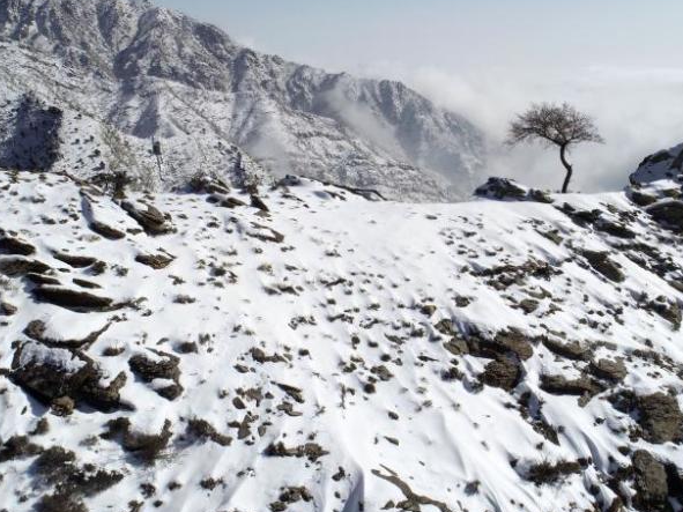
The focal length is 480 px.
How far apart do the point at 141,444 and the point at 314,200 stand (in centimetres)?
1901

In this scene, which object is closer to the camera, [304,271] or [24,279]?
[24,279]

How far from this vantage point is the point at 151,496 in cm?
1080

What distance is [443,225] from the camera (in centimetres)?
2572

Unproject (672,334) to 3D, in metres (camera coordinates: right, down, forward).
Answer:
(14.04, 3.35, 18.90)

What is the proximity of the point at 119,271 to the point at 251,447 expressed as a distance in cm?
849

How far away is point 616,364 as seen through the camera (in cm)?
1606

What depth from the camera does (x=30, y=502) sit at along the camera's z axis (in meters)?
10.4

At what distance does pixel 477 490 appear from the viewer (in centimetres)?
1149

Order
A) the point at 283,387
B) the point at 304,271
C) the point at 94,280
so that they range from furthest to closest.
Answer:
the point at 304,271 > the point at 94,280 > the point at 283,387

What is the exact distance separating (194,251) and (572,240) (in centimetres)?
1907

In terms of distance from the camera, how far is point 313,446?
38.8ft

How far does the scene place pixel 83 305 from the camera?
50.3ft

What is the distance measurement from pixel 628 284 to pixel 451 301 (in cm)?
1014

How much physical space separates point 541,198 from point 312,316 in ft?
67.4

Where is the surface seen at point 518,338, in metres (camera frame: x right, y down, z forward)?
(6.43, 2.96, 16.77)

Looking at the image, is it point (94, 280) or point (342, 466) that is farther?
point (94, 280)

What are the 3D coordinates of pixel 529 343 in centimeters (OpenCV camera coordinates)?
(679, 314, 1657)

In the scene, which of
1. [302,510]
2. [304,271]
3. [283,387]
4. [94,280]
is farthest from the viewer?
[304,271]

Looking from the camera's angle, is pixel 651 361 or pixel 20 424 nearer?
pixel 20 424

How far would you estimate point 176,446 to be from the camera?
1184 cm

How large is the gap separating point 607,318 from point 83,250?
20193 mm

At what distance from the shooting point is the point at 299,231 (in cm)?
2349
